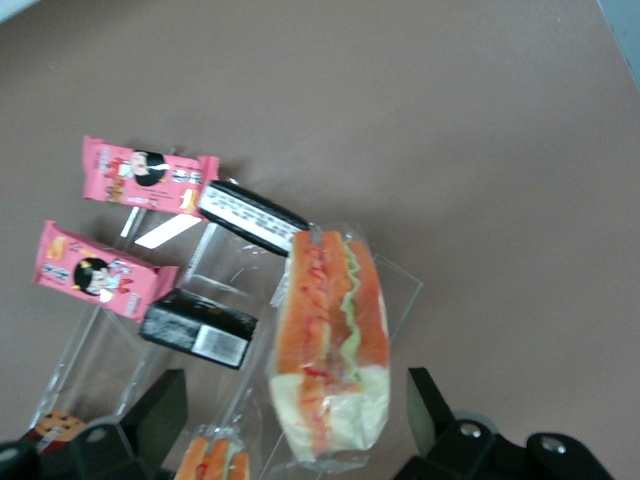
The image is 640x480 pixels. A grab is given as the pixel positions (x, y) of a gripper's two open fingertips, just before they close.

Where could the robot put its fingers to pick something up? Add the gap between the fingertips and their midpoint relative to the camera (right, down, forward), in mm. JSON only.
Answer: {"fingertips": [[185, 359], [227, 287]], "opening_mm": 64, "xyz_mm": [-89, 63, 290]}

